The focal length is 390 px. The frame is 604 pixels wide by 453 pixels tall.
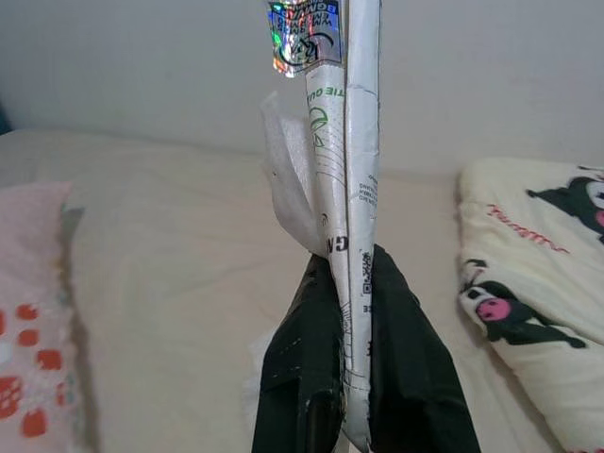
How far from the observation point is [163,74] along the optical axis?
0.877 metres

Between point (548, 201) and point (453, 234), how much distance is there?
17.7 centimetres

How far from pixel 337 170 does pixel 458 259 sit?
64.6 cm

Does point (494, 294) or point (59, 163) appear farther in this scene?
point (59, 163)

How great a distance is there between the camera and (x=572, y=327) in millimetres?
484

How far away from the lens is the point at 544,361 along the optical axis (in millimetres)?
437

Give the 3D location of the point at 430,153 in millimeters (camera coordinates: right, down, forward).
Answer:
(278, -157, 861)

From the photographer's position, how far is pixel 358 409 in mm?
70

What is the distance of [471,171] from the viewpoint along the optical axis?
78.4cm

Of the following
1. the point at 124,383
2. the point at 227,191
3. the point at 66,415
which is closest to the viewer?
the point at 66,415

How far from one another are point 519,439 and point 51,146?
111.5cm

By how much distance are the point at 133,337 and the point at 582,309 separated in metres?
0.620

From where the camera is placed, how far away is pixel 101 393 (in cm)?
47.8

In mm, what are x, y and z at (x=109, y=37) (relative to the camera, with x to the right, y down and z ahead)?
(-439, -415, 856)

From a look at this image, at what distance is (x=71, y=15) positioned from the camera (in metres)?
0.846

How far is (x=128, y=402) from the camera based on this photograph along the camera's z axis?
469 millimetres

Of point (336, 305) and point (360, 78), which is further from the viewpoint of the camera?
point (360, 78)

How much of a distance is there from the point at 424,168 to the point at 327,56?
0.824m

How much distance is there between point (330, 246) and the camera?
0.082m

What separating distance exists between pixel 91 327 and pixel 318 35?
57.9cm

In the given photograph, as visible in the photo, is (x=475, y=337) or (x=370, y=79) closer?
(x=370, y=79)

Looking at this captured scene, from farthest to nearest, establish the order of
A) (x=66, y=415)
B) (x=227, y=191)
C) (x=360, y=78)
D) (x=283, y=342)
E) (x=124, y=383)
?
(x=227, y=191), (x=124, y=383), (x=66, y=415), (x=360, y=78), (x=283, y=342)

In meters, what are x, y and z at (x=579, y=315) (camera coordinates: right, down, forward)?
(0.362, 0.122, 0.508)
